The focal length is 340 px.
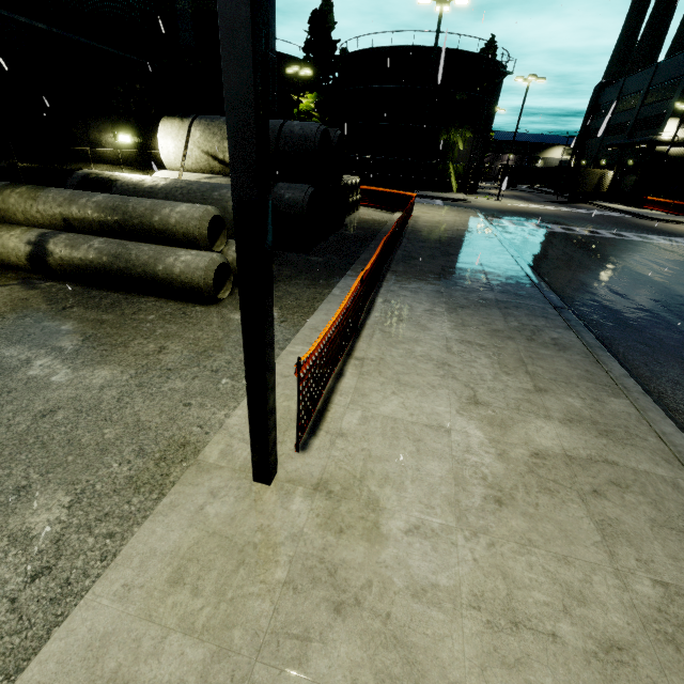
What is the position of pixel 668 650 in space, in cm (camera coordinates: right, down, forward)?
(217, 205, 228)

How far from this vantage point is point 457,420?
417 centimetres

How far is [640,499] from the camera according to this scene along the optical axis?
3.33m

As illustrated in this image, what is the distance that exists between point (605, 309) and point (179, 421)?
10.1 m

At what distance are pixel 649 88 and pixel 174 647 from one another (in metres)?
63.5

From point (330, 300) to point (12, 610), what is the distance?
5.99 meters

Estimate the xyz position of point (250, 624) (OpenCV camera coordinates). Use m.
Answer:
(-0.60, 1.85, 2.23)

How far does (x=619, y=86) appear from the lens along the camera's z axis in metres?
48.2

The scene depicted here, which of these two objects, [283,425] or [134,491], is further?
[283,425]

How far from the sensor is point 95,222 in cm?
724

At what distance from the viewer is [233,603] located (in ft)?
7.64

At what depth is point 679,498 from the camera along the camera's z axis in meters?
3.38

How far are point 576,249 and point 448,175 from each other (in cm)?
2526

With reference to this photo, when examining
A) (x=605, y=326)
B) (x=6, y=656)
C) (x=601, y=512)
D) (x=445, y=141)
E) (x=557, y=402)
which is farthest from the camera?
(x=445, y=141)

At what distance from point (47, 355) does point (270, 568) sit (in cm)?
474

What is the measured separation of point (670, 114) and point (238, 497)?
5485cm

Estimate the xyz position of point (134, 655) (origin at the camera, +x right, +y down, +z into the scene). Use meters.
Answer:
(-1.25, 1.89, 2.06)

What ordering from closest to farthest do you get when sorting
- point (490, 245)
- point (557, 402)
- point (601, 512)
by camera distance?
point (601, 512) → point (557, 402) → point (490, 245)

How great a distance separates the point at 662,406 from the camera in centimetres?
508

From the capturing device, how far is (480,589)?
8.27 ft

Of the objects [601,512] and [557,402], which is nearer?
[601,512]

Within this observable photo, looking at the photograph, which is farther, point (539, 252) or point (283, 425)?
point (539, 252)

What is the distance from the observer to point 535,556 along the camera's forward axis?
277cm
